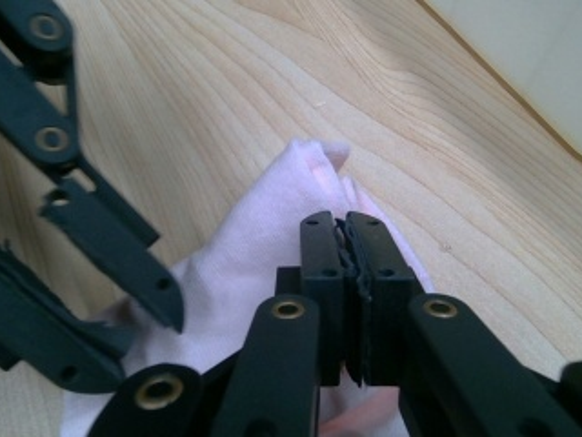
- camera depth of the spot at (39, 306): 8.0 centimetres
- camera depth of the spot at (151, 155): 15.5 centimetres
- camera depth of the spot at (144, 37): 19.3 centimetres
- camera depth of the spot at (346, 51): 19.2 centimetres
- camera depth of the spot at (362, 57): 19.0 centimetres
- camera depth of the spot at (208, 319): 9.6 centimetres
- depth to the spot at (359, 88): 17.8 centimetres
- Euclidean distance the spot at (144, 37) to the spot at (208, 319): 15.7 centimetres
